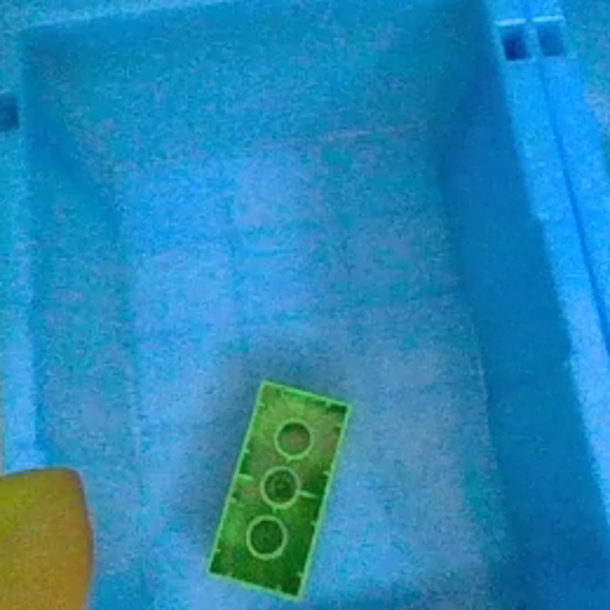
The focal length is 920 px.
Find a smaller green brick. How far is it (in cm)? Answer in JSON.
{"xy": [285, 468], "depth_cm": 30.2}
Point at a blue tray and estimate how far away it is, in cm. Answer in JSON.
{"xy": [336, 177], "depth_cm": 35.2}
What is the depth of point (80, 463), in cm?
24.8
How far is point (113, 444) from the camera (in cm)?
28.8
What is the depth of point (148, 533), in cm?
31.2
